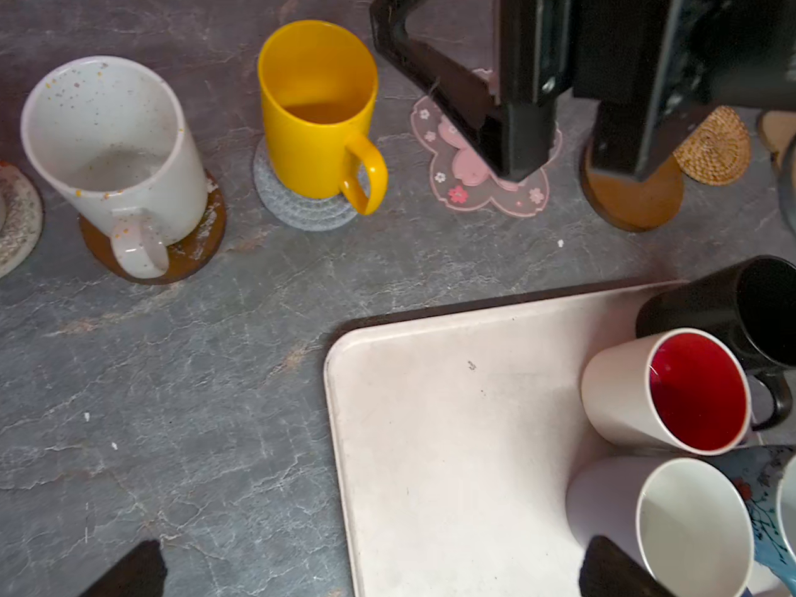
Which direction word would mislead someone about where the plain white cup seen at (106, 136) is relative to the brown disc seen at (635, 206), right or left?
right
If the image is rotated 180 degrees, which side of the brown disc does the plain white cup end up on: right or left?
right
